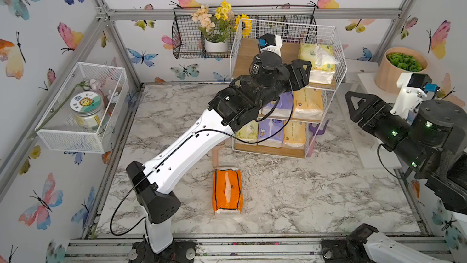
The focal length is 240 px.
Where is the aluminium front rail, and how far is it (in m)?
(268, 252), 0.764 m
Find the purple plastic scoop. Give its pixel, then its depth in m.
(314, 130), 1.058 m
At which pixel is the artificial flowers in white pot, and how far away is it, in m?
(217, 33), 0.946 m
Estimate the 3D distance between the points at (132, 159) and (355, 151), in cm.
92.2
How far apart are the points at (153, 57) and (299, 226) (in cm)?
95.4
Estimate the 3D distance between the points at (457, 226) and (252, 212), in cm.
63.6
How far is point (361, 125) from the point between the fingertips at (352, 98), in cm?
11.0
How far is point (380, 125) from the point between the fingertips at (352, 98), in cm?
11.1
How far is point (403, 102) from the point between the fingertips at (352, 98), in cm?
11.1
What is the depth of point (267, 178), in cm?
91.4
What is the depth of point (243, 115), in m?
0.463
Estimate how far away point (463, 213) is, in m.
0.358
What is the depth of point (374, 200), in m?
0.864
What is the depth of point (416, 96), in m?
0.453
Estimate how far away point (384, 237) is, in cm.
62.0
